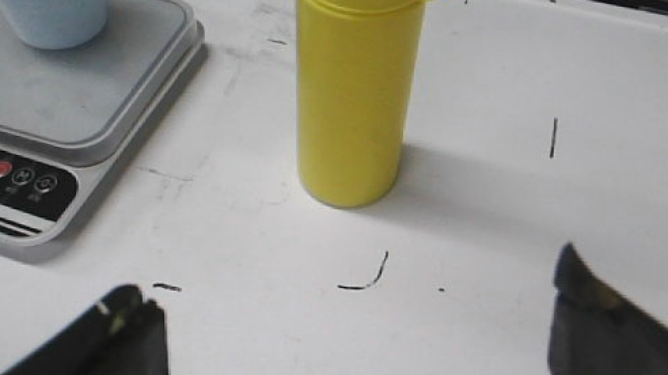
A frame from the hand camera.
The scale near (x=23, y=132): left or right of the hand? Answer: Left
how far in front of the tool tip is the scale near (x=23, y=132), along the approach
[cm] Answer: 26.1 centimeters
